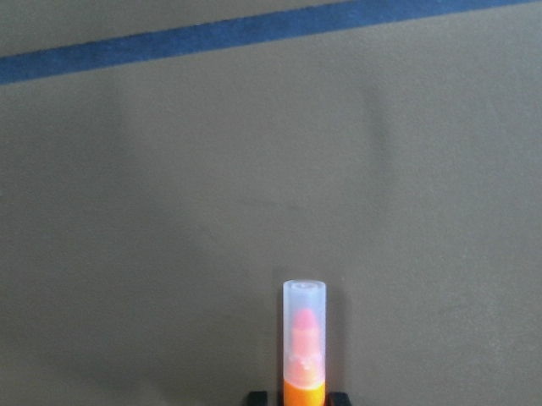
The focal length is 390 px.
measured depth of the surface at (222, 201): 15.2 cm.
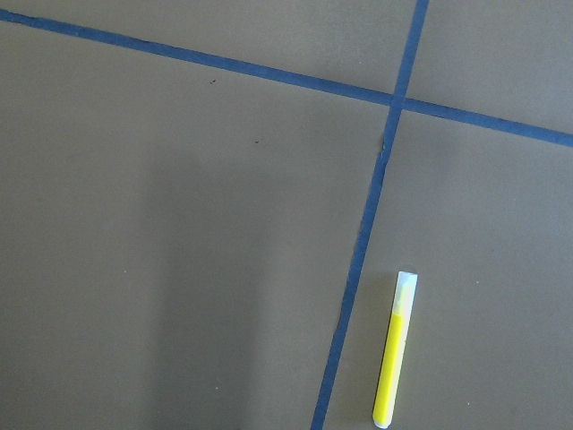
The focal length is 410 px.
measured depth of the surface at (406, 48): 35.3 cm.
